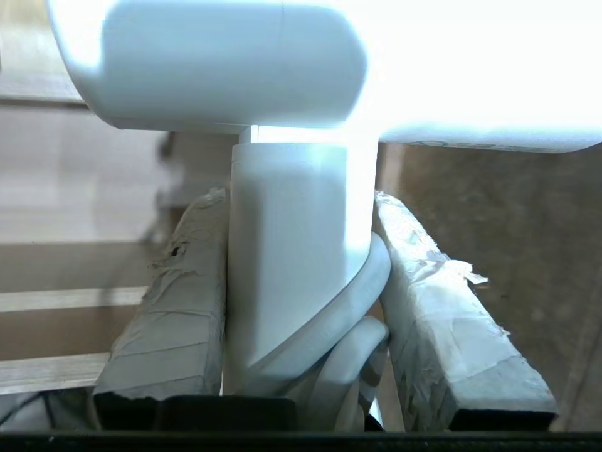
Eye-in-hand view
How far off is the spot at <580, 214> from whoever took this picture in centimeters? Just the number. 34.4
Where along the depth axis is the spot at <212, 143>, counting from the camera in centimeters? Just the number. 45.6
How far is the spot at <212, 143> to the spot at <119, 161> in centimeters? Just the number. 10.4
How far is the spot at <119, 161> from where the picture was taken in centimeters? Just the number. 42.7
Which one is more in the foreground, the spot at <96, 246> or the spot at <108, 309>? spot at <108, 309>
